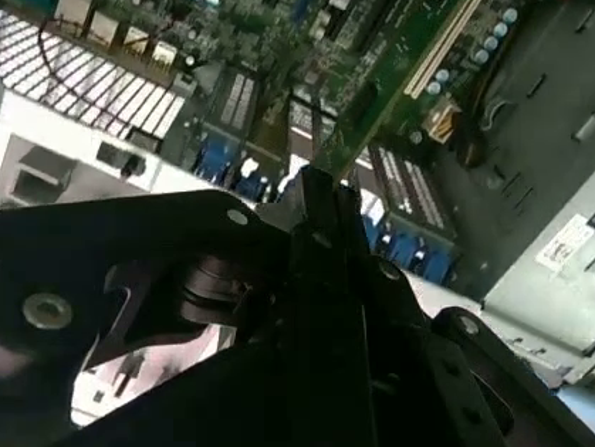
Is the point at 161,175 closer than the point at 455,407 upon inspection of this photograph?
No

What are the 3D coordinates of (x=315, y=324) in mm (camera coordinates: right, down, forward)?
(3, 16, 91)

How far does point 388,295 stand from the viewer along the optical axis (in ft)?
0.40

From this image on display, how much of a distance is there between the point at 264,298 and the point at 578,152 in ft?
0.62

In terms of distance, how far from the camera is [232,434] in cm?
7.1

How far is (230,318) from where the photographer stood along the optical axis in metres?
0.11

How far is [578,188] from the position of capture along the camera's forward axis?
0.780ft

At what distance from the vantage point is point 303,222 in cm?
13.0

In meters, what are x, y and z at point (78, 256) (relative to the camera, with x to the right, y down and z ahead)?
(-0.033, 0.005, 0.085)

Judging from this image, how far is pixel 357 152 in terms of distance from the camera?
171 mm

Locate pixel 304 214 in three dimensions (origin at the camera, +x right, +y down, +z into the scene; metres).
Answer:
(0.002, -0.002, 0.133)

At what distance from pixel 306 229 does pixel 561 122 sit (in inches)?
7.68

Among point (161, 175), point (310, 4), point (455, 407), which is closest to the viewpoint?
point (455, 407)

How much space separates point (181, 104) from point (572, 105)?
20.3cm

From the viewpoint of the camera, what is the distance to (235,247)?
11.3 cm

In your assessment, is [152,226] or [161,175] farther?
[161,175]

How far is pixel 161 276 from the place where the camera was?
0.347 ft

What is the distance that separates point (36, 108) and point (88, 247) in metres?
0.15

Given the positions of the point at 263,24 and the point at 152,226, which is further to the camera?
the point at 263,24

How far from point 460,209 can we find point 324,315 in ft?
0.80

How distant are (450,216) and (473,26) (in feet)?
0.39

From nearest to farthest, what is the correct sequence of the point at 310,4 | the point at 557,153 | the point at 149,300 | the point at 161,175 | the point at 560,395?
the point at 149,300, the point at 161,175, the point at 557,153, the point at 310,4, the point at 560,395

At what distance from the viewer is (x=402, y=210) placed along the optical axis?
0.979ft
